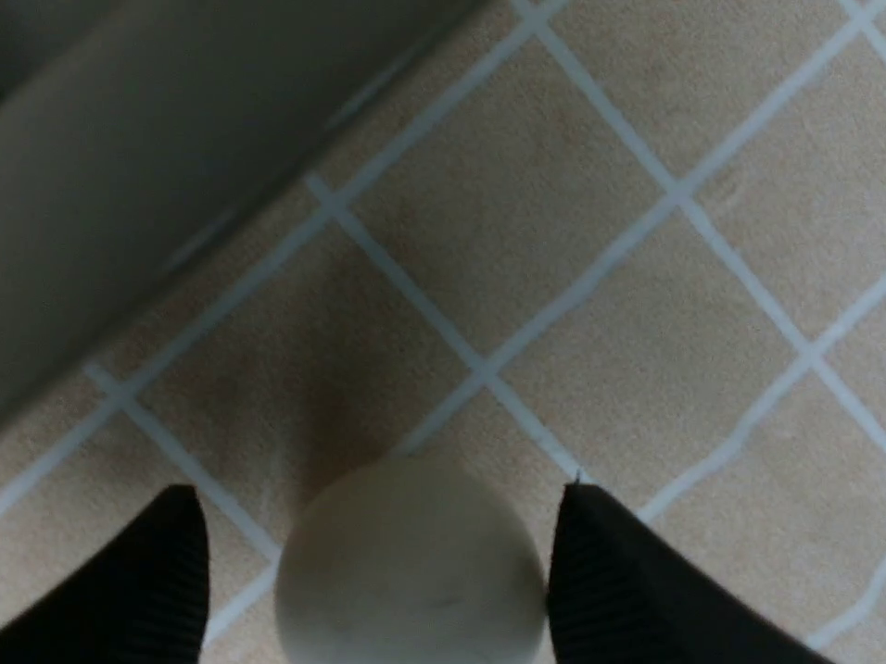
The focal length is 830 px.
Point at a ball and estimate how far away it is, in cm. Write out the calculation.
Position in the image: (409, 583)
Edges: (280, 561), (540, 561)
Span in pixels = 540 − 280 = 260 px
Physical span ≈ 3.8 cm
Distance = focal length × physical span / span in pixels = 830 × 3.8 / 260 = 12.1 cm
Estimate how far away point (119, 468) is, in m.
0.14
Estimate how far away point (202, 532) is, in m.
0.11
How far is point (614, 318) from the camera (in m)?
0.15
